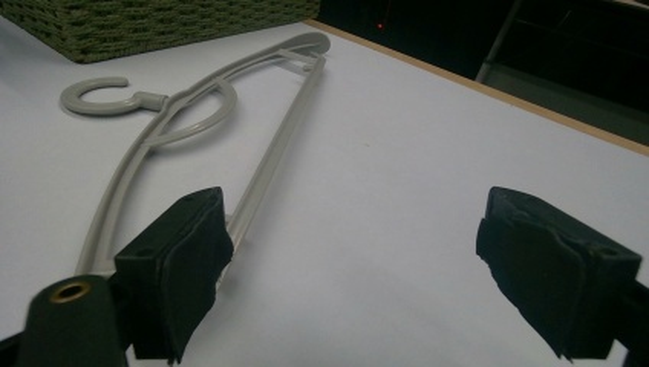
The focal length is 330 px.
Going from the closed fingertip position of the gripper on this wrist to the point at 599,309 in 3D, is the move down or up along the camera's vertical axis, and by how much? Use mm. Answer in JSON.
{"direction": "down", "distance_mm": 18}

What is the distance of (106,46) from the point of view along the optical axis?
0.32 meters

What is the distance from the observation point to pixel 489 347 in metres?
0.16

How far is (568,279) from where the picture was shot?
0.07 meters

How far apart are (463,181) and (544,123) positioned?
0.665 feet

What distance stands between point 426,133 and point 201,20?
28.6 cm

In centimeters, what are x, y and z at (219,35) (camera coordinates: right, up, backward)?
(-13.0, 18.4, -41.3)

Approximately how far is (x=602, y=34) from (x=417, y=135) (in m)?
1.53

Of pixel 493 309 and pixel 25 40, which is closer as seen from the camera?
pixel 493 309

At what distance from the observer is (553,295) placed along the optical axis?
2.72 inches

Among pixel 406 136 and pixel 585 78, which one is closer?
pixel 406 136

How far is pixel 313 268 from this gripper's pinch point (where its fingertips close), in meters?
0.08

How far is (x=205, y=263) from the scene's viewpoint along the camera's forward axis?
0.258 feet

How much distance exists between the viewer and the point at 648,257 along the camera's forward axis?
228 millimetres

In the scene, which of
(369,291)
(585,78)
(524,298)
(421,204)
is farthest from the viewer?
(585,78)

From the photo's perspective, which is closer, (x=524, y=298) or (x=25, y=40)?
(x=524, y=298)

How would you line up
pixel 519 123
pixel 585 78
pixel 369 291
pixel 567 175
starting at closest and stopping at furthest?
pixel 369 291, pixel 567 175, pixel 519 123, pixel 585 78

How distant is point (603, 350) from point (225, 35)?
45.4 cm

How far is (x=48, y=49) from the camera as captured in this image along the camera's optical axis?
0.32m

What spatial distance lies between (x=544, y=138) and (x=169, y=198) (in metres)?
0.37

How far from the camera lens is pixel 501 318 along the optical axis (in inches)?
6.89

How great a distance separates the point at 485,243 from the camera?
0.09 metres

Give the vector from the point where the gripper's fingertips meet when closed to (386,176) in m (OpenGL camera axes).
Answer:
(0.039, 0.012, -0.142)

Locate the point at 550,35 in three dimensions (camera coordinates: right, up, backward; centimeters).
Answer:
(96.7, 63.0, -141.0)

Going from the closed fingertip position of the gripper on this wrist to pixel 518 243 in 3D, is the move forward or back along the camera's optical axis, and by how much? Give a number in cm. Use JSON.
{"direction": "back", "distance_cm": 3.4}

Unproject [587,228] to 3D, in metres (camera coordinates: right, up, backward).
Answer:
(0.056, -0.010, -0.071)

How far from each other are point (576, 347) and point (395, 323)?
10.6cm
